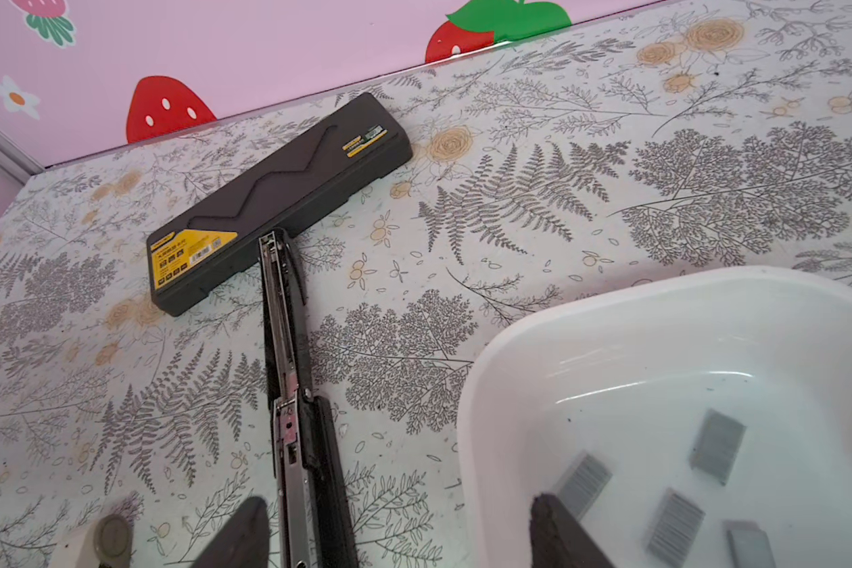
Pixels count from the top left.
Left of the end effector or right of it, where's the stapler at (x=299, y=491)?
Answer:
left
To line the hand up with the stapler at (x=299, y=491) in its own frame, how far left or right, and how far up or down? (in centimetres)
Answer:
left 5.1 cm, down 11.9 cm
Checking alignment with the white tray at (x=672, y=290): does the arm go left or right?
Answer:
right
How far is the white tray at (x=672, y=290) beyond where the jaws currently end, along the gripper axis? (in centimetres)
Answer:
10.2 cm
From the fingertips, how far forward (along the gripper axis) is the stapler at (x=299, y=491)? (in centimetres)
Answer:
10.1 cm
